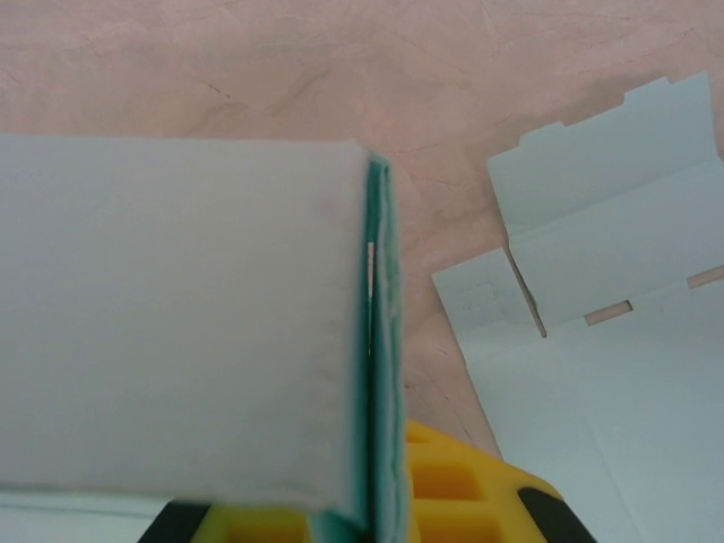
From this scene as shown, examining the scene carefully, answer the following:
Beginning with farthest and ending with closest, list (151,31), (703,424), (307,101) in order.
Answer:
(151,31)
(307,101)
(703,424)

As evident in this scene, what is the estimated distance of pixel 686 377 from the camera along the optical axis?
7.20 inches

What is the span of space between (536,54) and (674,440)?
0.620ft

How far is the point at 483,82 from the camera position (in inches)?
8.96

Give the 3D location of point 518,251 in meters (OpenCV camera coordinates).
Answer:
(0.075, -0.010, 0.206)

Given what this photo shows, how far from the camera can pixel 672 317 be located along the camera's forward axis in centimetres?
18.8

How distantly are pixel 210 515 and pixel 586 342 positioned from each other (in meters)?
0.181

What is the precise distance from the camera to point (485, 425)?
0.196 meters

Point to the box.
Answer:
[170,339]

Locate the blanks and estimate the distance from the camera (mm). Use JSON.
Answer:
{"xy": [634, 283], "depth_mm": 194}

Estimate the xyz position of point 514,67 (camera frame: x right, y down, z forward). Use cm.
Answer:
(8.1, -10.5, 22.6)

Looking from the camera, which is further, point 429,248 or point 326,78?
point 326,78

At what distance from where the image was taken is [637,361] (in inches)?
7.39

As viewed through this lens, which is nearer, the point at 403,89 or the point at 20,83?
the point at 403,89

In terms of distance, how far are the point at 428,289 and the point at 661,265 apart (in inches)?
4.01

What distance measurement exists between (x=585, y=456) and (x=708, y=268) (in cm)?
9.6

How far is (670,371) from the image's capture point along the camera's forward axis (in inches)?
7.26

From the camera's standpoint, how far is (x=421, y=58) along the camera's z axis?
0.779 ft

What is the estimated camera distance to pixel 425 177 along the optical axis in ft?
0.735
